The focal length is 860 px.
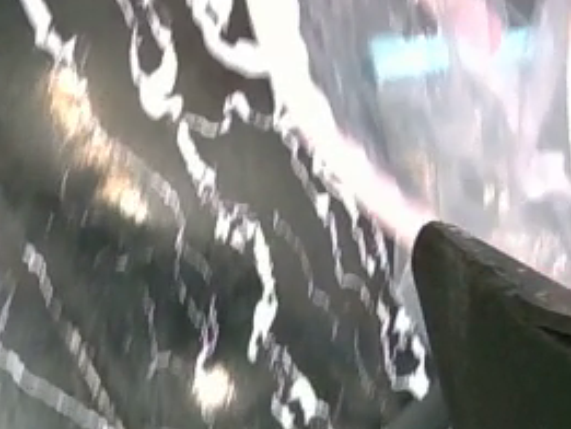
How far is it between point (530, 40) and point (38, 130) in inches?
11.29

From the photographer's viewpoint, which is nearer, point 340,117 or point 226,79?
point 226,79

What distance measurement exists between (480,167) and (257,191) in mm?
138

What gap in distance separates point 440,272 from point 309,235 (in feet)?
0.733

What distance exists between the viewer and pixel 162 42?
1.054 ft

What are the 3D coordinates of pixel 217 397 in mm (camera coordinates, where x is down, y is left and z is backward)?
(69, 27, -331)

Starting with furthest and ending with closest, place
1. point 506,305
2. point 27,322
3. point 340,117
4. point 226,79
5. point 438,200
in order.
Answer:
point 438,200
point 340,117
point 226,79
point 27,322
point 506,305

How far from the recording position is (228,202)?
1.110 feet

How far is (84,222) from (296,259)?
9.9cm

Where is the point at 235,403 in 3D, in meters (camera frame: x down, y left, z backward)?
(0.072, 0.020, -0.336)

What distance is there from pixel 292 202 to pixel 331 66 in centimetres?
6.4

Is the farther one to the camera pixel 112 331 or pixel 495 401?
pixel 112 331

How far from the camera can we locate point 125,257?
307 millimetres

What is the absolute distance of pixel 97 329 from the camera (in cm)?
29.8

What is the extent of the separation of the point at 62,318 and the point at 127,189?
52 mm

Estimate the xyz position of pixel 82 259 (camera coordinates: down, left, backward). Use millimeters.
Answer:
(16, 72, -296)

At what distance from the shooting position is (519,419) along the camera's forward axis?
0.111m

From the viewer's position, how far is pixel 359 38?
38.8cm

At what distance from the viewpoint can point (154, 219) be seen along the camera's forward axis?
1.036 ft

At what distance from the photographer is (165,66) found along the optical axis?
321 mm

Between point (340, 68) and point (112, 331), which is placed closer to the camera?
point (112, 331)

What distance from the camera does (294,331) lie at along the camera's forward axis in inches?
14.05

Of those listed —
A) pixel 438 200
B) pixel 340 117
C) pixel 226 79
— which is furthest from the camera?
pixel 438 200
